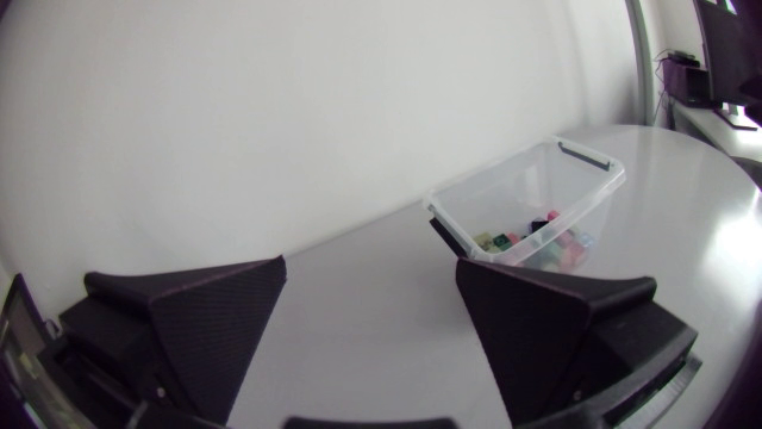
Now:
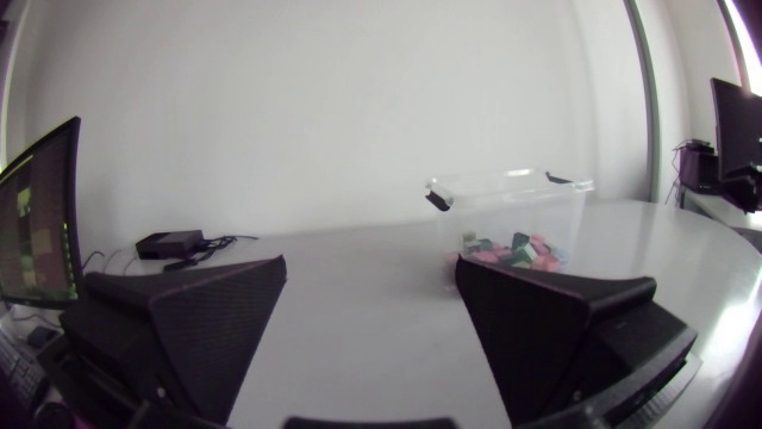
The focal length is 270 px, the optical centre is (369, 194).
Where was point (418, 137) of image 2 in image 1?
[388, 112]
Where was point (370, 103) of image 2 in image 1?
[320, 88]
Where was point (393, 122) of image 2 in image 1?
[354, 103]
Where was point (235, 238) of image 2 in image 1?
hidden
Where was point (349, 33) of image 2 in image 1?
[269, 10]
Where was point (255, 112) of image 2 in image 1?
[189, 145]
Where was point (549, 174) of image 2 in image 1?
[562, 145]
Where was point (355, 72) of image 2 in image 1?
[290, 56]
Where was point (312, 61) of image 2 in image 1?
[233, 60]
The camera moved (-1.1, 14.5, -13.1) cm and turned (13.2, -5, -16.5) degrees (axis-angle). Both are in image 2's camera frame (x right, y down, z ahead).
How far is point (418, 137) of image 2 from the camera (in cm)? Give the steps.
In image 1: (388, 112)
Lens distortion: small
Without the rotation = (388, 112) rotated by (-13.2, 5, 16.5) degrees = (424, 187)
Disparity in y = 187 - 137 = 50 px
Pixels from centre = 187 - 194 = -7 px
Depth = (focal length * move down - pixels from centre * move ahead) / disparity = (270 * 14.5 - (-7) * (-13.1)) / 50 = (3915 - 91.7) / 50 = 3823.3 / 50 = 76.5 cm
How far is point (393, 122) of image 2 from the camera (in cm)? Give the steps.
In image 1: (354, 103)
Lens distortion: small
Without the rotation = (354, 103) rotated by (-13.2, 5, 16.5) degrees = (394, 170)
Disparity in y = 170 - 122 = 48 px
Pixels from centre = 170 - 194 = -24 px
Depth = (focal length * move down - pixels from centre * move ahead) / disparity = (270 * 14.5 - (-24) * (-13.1)) / 48 = (3915 - 314.4) / 48 = 3600.6 / 48 = 75.0 cm
